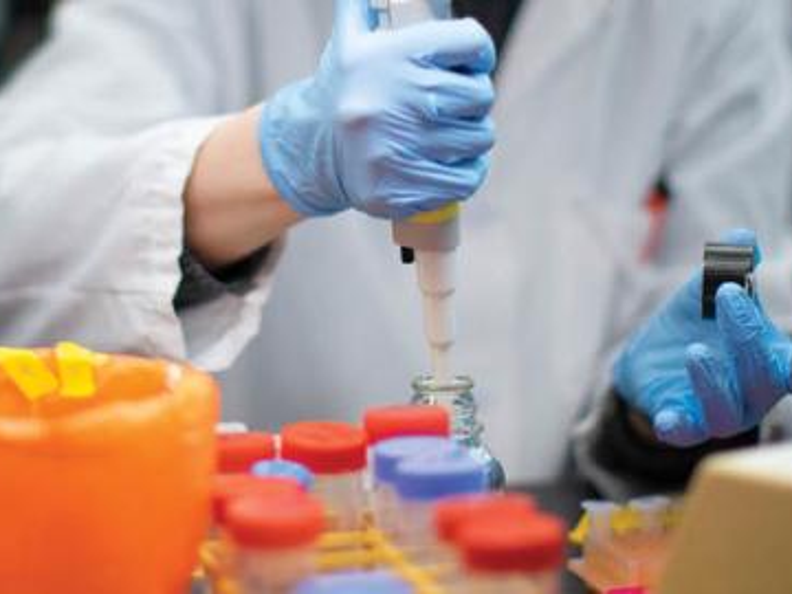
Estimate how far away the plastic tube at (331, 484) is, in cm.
95.2
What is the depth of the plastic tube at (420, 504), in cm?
88.6
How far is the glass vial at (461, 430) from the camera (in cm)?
105.6
